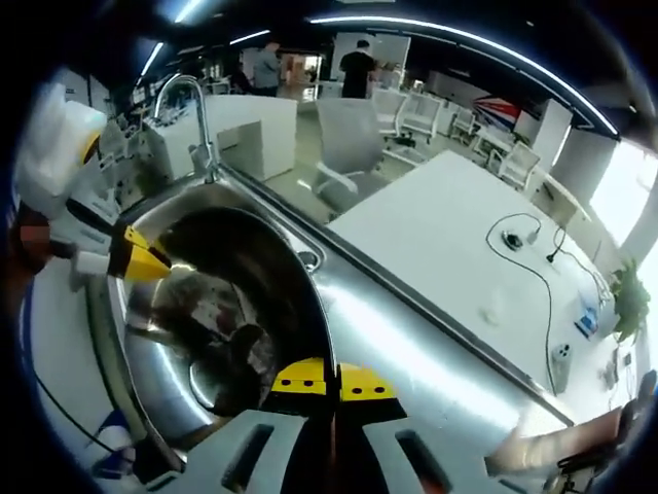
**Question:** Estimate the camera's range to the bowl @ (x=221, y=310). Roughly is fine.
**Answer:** About 15 cm

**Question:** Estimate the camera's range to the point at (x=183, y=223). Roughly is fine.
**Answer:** About 14 cm

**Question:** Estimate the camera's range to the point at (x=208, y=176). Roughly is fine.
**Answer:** About 47 cm

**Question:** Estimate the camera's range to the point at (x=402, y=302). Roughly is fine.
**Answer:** About 32 cm

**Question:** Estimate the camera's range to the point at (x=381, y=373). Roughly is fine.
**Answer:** About 25 cm

